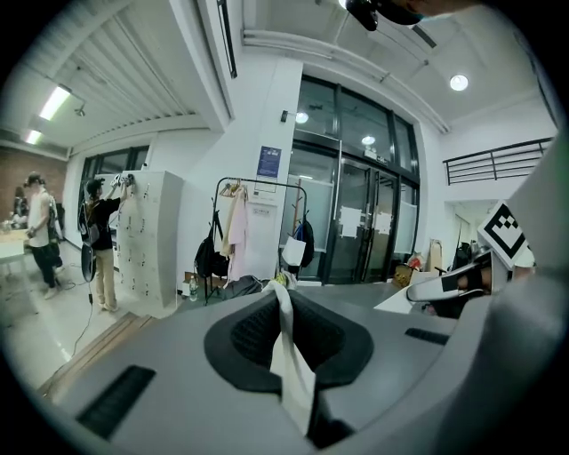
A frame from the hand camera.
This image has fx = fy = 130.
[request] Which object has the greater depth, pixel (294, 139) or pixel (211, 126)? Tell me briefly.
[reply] Farther: pixel (294, 139)
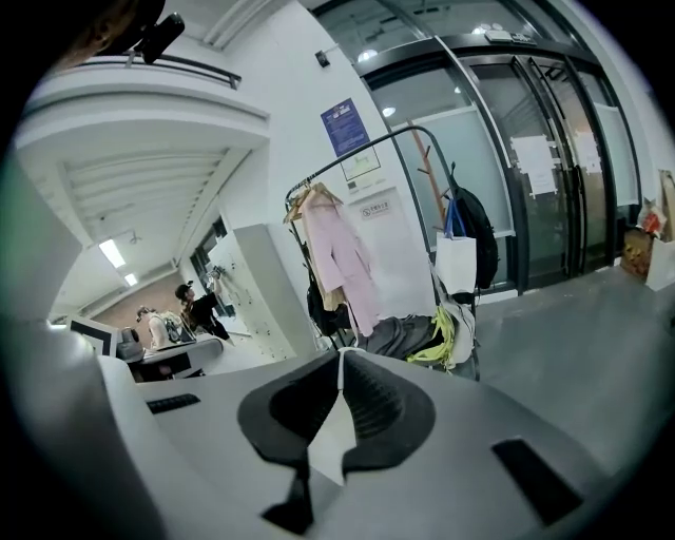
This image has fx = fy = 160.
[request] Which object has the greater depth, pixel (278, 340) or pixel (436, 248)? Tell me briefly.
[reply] Farther: pixel (278, 340)
